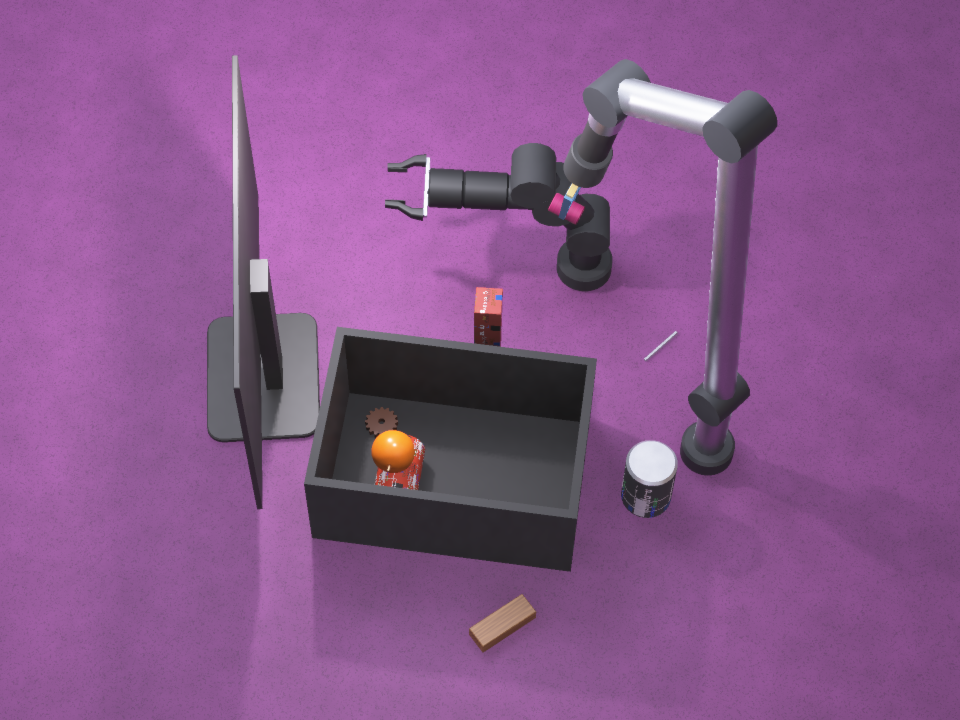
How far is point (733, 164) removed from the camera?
2.337 meters

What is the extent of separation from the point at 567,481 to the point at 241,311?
600mm

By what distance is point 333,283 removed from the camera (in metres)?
3.080

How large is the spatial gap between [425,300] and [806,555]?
2.335ft

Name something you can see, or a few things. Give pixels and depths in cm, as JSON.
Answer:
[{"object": "gear", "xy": [381, 417], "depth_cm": 293.9}, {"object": "block", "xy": [502, 623], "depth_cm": 275.5}]

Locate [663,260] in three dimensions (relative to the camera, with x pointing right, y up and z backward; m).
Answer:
(0.292, 0.158, -3.108)

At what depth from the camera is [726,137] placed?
2.289 meters

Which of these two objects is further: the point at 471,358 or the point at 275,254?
the point at 275,254

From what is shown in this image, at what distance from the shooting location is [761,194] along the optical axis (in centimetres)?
317.7

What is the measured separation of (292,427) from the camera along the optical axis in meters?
2.932

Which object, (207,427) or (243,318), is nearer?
(243,318)

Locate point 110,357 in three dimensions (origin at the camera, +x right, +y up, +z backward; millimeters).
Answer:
(-568, 4, -3005)

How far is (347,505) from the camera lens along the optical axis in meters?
2.741

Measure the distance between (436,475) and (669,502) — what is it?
346 mm

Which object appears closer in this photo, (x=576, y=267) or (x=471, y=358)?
(x=471, y=358)

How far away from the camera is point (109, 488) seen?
288.8 centimetres

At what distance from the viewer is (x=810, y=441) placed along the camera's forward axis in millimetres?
2939

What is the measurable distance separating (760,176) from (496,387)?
2.060ft
